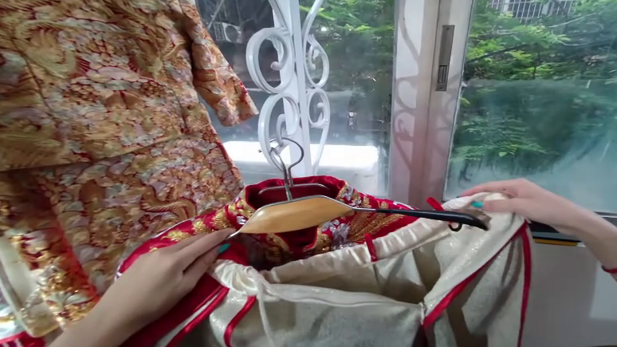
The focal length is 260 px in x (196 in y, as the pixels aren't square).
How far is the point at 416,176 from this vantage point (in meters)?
0.68

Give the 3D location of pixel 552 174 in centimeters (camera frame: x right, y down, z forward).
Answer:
(65.1, 1.5, 59.2)

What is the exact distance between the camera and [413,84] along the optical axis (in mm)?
526

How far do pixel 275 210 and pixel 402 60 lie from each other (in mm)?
498

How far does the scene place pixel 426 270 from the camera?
0.40 m

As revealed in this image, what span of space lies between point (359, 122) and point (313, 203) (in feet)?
1.39

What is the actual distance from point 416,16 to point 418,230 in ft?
1.79

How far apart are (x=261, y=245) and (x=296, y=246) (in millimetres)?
44

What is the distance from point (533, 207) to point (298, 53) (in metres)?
0.38

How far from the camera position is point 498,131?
2037mm

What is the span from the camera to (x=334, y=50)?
3.04 m

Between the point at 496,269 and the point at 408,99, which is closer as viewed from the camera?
the point at 496,269

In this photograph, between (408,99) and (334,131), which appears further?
(334,131)

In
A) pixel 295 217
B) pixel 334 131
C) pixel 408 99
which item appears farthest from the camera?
pixel 334 131

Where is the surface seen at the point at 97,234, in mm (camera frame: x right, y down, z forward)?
(-330, 121, 518)

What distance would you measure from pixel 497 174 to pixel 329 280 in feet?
1.88

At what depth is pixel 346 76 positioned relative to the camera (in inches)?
155.04

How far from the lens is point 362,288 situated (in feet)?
1.22

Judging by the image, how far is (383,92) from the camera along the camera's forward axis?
584 millimetres

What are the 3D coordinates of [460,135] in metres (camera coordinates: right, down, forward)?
(1.405, -0.445, 2.120)

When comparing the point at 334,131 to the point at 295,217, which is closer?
the point at 295,217

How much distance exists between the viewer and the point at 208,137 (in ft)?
2.07

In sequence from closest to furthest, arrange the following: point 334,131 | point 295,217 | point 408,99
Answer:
point 295,217, point 408,99, point 334,131
